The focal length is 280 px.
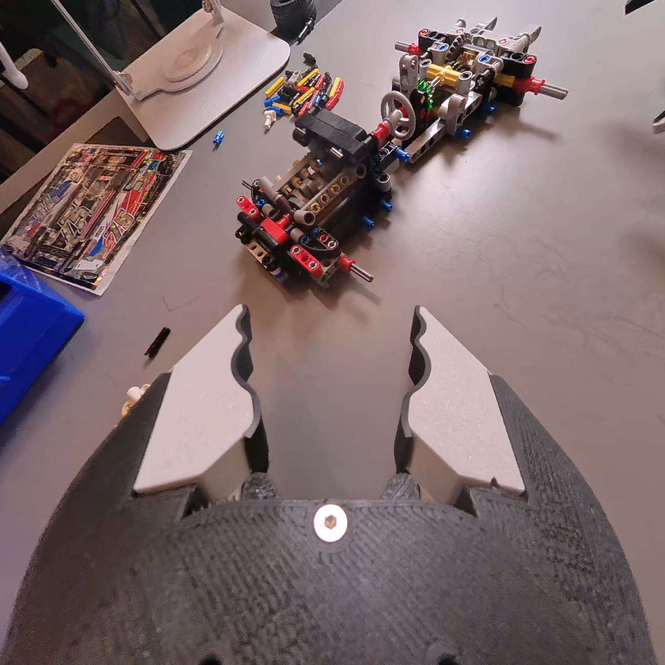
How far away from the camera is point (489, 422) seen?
74 mm

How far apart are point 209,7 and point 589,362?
498 mm

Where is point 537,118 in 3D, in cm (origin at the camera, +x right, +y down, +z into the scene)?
(13.3, -13.8, 18.1)

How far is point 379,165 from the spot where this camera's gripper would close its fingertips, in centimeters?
8.6

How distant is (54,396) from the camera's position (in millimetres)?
214

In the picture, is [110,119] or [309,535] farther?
[110,119]

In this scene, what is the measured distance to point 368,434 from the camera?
0.480 ft

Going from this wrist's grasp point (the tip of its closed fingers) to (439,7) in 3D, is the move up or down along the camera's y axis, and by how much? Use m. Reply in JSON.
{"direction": "up", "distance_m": 0.269}

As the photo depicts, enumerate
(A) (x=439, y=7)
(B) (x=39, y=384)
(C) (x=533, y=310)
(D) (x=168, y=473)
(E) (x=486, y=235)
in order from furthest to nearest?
1. (A) (x=439, y=7)
2. (B) (x=39, y=384)
3. (E) (x=486, y=235)
4. (C) (x=533, y=310)
5. (D) (x=168, y=473)

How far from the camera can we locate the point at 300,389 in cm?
16.4

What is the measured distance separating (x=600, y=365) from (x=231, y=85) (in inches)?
15.09

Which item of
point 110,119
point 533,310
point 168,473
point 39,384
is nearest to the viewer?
point 168,473

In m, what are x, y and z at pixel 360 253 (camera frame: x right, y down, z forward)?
(0.018, -0.052, 0.184)

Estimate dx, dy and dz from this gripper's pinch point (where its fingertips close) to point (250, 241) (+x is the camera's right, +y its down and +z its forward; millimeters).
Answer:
(-55, -46, 32)

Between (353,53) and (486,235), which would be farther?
(353,53)

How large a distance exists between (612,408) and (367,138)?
17.3cm

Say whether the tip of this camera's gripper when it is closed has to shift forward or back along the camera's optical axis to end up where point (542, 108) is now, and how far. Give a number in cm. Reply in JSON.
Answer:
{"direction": "forward", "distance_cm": 2.9}

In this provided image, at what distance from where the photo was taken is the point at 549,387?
0.132 meters

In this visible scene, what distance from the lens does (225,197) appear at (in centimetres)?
23.7

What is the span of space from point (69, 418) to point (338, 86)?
339 millimetres

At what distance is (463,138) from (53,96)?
8.363 feet

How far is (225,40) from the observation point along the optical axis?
1.043 ft

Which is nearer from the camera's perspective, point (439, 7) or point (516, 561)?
point (516, 561)

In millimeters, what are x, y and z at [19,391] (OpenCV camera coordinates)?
(-237, 45, 211)

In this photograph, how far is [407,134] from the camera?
158 millimetres

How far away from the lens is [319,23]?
0.286 m

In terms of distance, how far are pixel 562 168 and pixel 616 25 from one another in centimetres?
12.3
